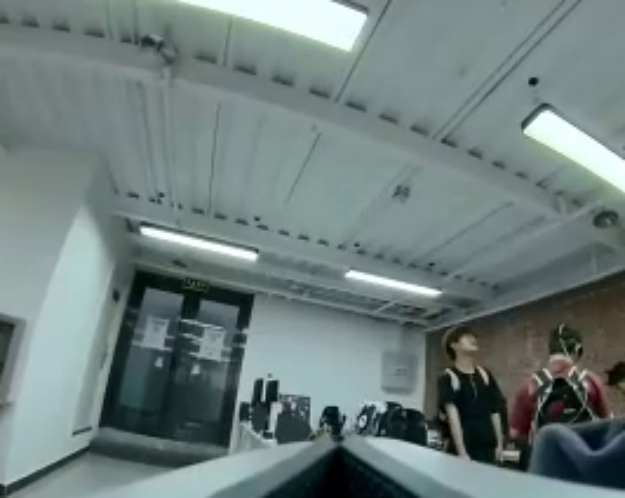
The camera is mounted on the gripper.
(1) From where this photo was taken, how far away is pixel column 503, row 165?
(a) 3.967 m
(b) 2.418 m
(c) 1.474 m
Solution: (b) 2.418 m
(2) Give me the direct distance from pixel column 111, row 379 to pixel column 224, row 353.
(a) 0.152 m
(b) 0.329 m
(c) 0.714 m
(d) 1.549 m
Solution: (d) 1.549 m
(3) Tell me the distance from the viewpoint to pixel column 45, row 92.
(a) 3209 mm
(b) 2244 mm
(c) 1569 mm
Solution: (b) 2244 mm
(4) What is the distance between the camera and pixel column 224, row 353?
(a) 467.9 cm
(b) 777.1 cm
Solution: (a) 467.9 cm
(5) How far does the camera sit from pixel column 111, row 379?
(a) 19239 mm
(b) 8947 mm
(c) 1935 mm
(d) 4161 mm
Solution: (d) 4161 mm
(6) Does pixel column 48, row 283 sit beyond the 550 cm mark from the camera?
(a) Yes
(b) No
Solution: (b) No
